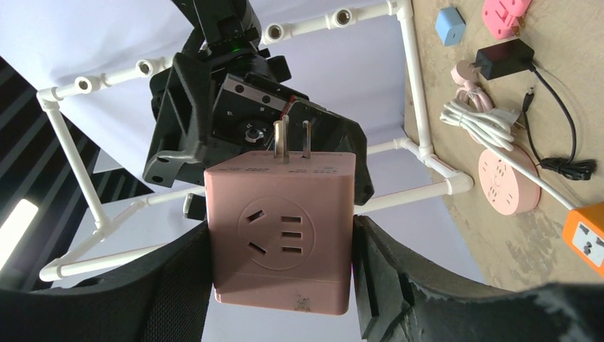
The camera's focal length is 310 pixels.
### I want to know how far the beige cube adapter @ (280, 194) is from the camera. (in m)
0.110

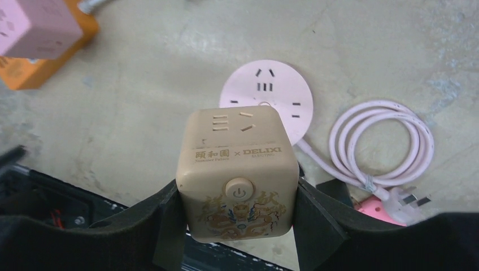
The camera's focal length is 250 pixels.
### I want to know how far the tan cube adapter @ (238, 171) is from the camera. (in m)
0.108

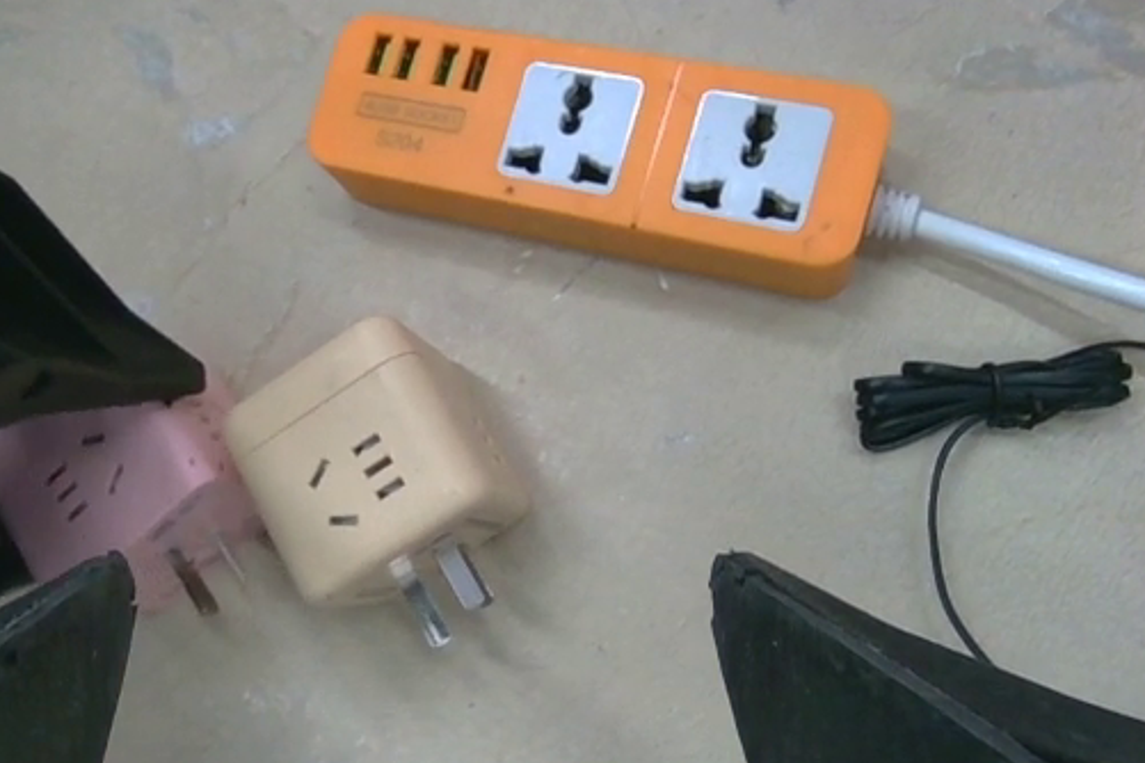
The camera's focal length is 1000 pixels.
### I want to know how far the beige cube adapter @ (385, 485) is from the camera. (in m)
0.243

